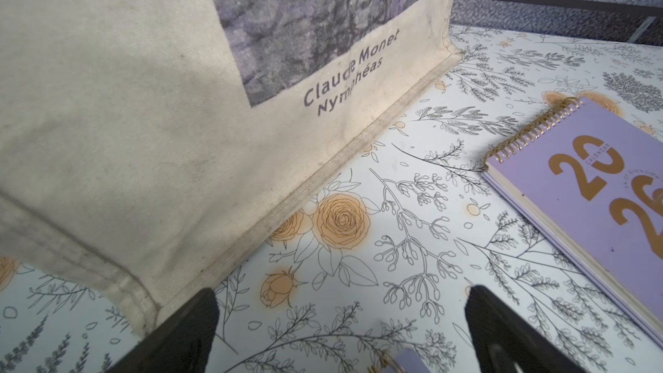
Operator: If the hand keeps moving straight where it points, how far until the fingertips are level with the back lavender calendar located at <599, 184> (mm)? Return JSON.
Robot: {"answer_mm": 102}
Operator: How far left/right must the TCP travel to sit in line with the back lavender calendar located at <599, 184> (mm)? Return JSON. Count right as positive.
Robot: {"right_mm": 199}
